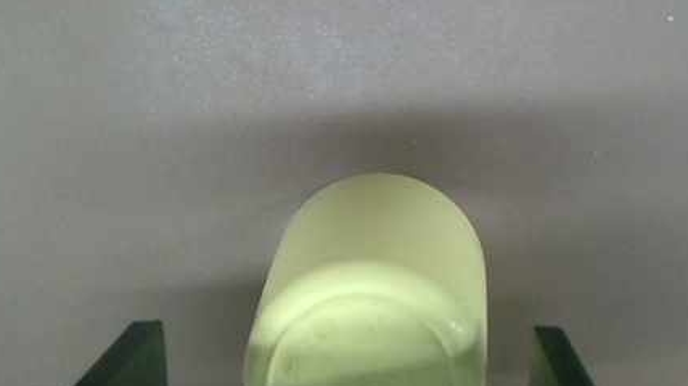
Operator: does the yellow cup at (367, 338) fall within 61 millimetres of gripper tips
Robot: Yes.
